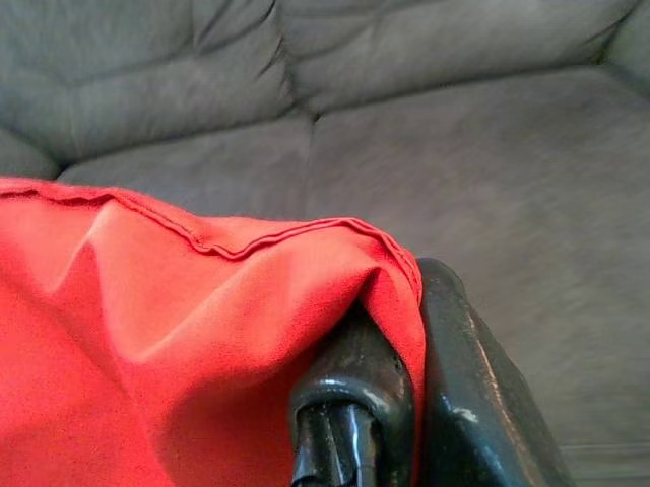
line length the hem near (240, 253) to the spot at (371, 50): 619 mm
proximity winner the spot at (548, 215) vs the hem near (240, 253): The hem near (240, 253)
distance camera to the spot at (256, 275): 65 mm
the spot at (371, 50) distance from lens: 615 mm
